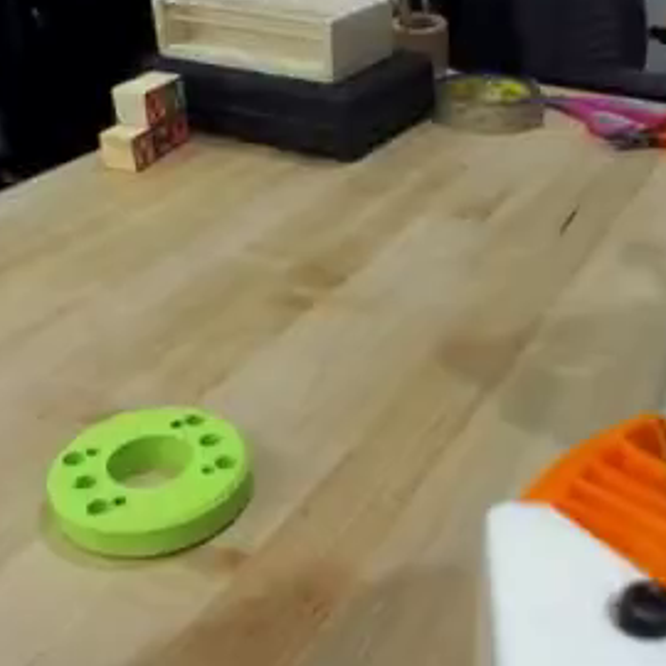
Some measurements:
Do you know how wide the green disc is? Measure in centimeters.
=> approx. 8.5 cm
